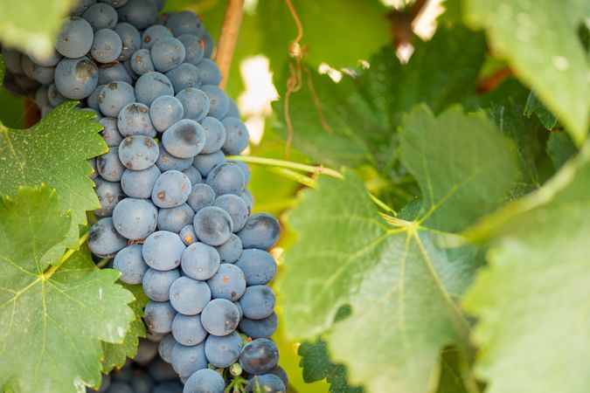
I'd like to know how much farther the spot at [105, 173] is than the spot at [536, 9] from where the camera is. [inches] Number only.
2.6
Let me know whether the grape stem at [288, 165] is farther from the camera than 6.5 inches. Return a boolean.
true
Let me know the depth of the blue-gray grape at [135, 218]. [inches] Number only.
12.4
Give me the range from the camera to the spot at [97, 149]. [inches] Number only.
12.7
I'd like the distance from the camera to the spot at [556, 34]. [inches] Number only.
10.2
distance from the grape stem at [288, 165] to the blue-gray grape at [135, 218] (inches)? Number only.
2.5
